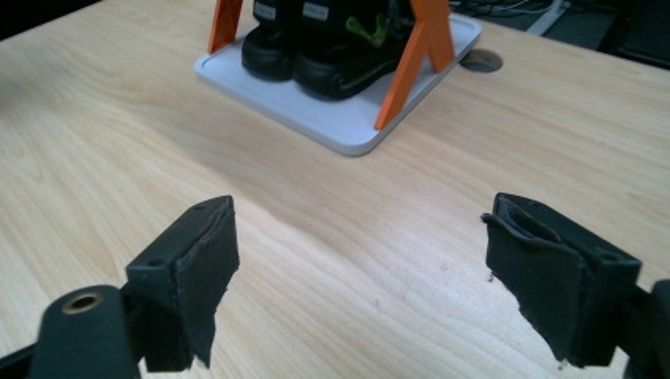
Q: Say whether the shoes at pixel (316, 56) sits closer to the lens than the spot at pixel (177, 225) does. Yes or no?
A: No.
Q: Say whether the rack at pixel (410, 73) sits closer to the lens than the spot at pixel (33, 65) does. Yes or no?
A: Yes.
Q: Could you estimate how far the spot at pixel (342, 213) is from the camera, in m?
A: Depth: 0.267 m.
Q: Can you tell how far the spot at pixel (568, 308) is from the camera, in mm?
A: 68 mm, roughly.
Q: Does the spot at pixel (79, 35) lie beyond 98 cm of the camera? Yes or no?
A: No.
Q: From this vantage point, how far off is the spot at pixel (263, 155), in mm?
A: 309 mm, roughly.
